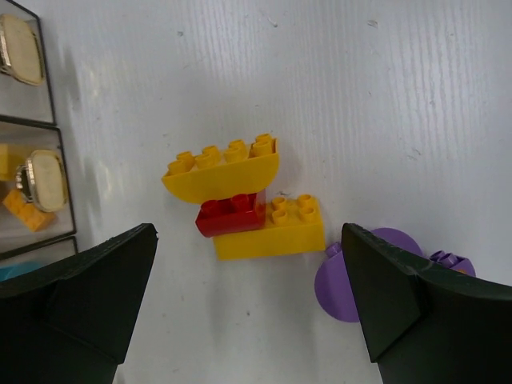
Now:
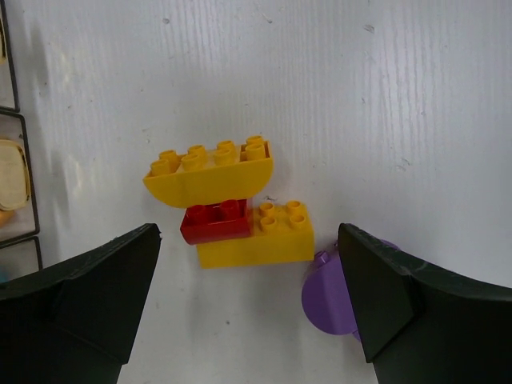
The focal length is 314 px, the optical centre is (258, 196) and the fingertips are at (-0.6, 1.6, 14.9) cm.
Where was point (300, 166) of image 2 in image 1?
[310, 161]
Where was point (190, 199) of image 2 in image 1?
[203, 195]
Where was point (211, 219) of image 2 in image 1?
[223, 212]
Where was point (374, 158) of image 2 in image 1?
[383, 149]
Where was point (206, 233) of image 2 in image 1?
[218, 226]
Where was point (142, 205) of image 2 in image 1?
[164, 203]
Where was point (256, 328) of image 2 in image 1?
[275, 318]
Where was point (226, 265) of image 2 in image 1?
[240, 256]
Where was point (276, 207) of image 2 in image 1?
[288, 201]
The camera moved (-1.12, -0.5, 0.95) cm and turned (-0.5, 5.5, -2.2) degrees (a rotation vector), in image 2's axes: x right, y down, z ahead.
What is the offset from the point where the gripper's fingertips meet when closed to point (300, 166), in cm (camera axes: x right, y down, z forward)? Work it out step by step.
Same point in image 1: (310, 161)
Lens distortion: small
With the camera's turn undone = (310, 161) rotated by (0.5, -5.5, 2.2) degrees = (281, 160)
Shift in x = 281 - 300 = -19 px
Pixels from centre = 281 - 258 = 23 px
Depth = (focal length × move right - pixels from centre × move ahead) / shift = (314 × (-1.12) - 23 × 0.95) / (-19) = (-351.68 - 21.85) / (-19) = -373.53 / (-19) = 19.7 cm
Right of the camera = (x - centre x) × depth / focal length = (300 - 258) × 19.7 / 314 = 2.6 cm
Down from the camera = (y - centre y) × depth / focal length = (166 - 196) × 19.7 / 314 = -1.9 cm
From the fingertips = (right, down, depth) - fingertips = (2.6, -1.9, 19.7) - (-0.6, 1.6, 14.9) = (3.2, -3.5, 4.8) cm
Between the fingers? no
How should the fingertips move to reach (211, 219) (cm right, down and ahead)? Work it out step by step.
Same point in image 1: (223, 212)
Lens distortion: small
With the camera's turn undone = (223, 212) rotated by (0.5, -5.5, 2.2) degrees = (192, 208)
Shift in x = 192 - 211 = -19 px
Pixels from centre = 192 - 258 = -66 px
Depth = (focal length × move right - pixels from centre × move ahead) / shift = (314 × (-1.12) - (-66) × 0.95) / (-19) = (-351.68 - (-62.7)) / (-19) = -288.98 / (-19) = 15.2 cm
Right of the camera = (x - centre x) × depth / focal length = (211 - 258) × 15.2 / 314 = -2.3 cm
Down from the camera = (y - centre y) × depth / focal length = (219 - 196) × 15.2 / 314 = 1.1 cm
From the fingertips = (right, down, depth) - fingertips = (-2.3, 1.1, 15.2) - (-0.6, 1.6, 14.9) = (-1.7, -0.5, 0.3) cm
Between the fingers? maybe
